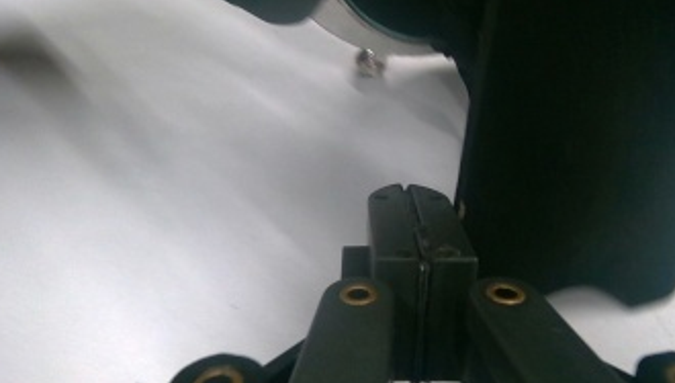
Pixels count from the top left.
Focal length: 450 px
Please report the distance between the lens and point column 547, row 168. In inches, please.
3.8 inches
Which is nearer to the camera, would you say: point column 520, row 27 or point column 436, row 3?
point column 520, row 27
Next, the distance between point column 174, row 125 and point column 5, row 250. In inches, please.
2.5 inches
At what distance from the camera does point column 174, row 125 appear in inches?
6.4 inches
closer to camera: point column 5, row 250 or point column 575, row 128?
point column 575, row 128
What's the distance from my viewpoint to point column 354, row 146 in inches?
6.1 inches
